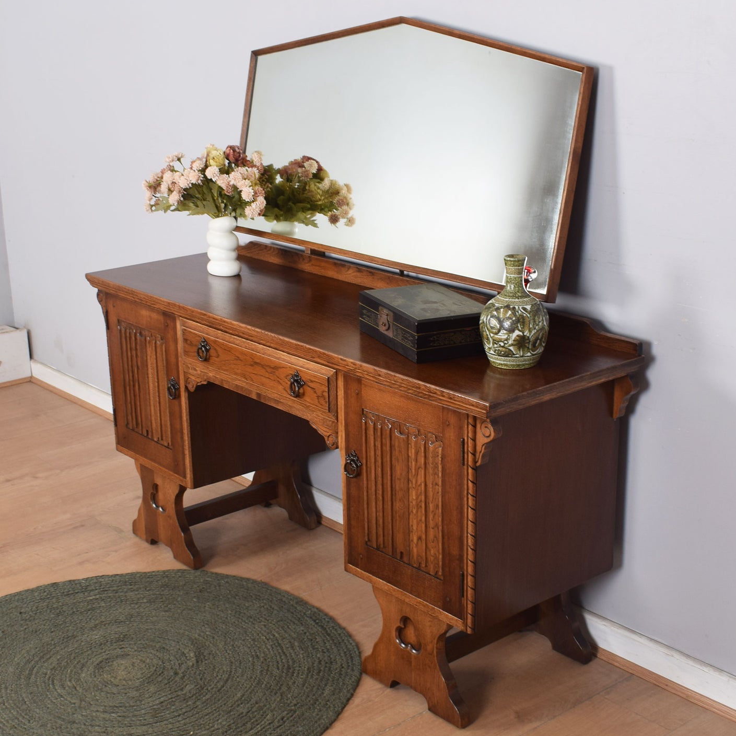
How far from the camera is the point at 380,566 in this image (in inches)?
90.2

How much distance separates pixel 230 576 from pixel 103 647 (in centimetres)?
49

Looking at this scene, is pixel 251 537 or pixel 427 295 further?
pixel 251 537

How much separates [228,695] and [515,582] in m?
0.80

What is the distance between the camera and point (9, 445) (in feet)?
13.2

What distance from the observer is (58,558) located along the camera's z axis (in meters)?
3.10

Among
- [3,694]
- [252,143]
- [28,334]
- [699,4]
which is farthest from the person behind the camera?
[28,334]

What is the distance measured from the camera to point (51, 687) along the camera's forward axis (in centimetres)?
242

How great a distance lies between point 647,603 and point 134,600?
58.6 inches

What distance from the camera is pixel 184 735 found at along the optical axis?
224cm

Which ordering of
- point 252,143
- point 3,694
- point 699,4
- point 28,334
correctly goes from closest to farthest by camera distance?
point 699,4 < point 3,694 < point 252,143 < point 28,334

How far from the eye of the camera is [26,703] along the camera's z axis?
2357 mm

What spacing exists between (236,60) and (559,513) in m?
1.94

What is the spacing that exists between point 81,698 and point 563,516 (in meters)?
1.30

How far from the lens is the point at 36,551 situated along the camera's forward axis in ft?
10.3

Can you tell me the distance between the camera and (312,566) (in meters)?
3.04

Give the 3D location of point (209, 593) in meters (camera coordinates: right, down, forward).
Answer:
(-0.49, 0.69, 2.87)

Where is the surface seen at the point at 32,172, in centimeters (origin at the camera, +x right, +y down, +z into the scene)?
(-160, -93, 447)

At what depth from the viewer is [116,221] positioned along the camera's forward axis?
4023mm

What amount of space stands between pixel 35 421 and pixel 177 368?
1.82 m

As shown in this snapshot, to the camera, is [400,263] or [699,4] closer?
[699,4]

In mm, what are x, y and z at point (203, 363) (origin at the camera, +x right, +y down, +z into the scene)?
(-466, -12, 2665)
